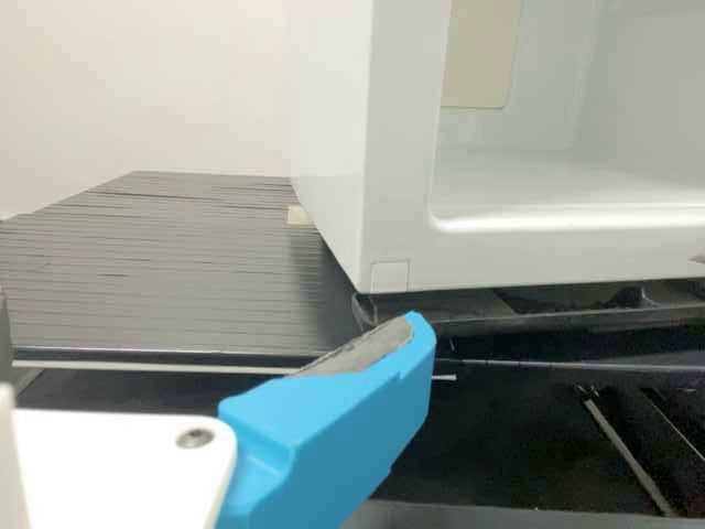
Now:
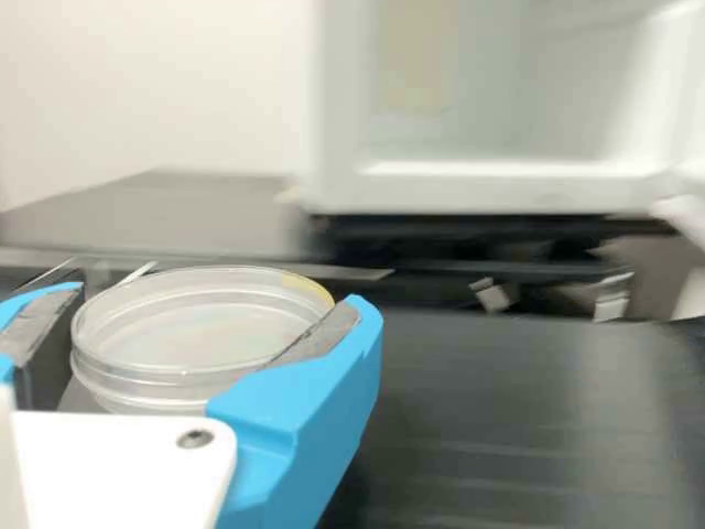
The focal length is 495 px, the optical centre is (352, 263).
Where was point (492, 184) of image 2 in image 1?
[596, 256]
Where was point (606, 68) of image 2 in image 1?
[699, 76]
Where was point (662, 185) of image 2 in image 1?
out of view
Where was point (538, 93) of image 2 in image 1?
[591, 100]
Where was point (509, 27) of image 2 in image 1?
[556, 18]
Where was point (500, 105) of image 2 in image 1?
[543, 115]
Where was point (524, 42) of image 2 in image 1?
[574, 37]
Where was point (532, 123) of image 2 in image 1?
[583, 138]
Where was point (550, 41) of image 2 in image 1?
[609, 36]
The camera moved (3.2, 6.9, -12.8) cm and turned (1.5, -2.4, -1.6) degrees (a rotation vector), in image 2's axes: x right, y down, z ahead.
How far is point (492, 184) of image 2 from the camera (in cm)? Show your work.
In image 1: (596, 256)
Lens distortion: small
Without the rotation = (596, 256) rotated by (-1.5, 2.4, 1.6) degrees = (622, 276)
Shift in x = 622 - 492 = 130 px
Pixels from centre = 622 - 352 = 270 px
Depth = (focal length × move right - pixels from centre × move ahead) / shift = (495 × 3.2 - 270 × (-12.8)) / 130 = (1584 - (-3456)) / 130 = 5040 / 130 = 38.8 cm
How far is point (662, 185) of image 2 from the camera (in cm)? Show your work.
In image 1: out of view, so can't triangulate
Estimated depth ≈ 41.1 cm
